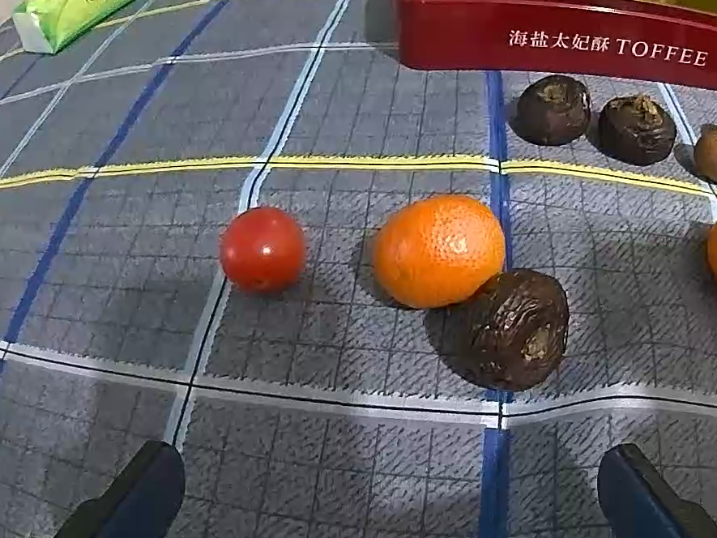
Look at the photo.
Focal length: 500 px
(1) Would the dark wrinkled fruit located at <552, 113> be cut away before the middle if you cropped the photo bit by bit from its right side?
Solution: yes
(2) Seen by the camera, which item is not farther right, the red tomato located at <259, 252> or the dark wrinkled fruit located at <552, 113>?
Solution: the red tomato
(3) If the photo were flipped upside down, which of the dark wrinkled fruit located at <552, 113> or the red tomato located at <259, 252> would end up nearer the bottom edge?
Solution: the dark wrinkled fruit
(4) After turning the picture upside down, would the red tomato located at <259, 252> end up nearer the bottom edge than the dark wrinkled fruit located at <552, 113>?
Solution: no
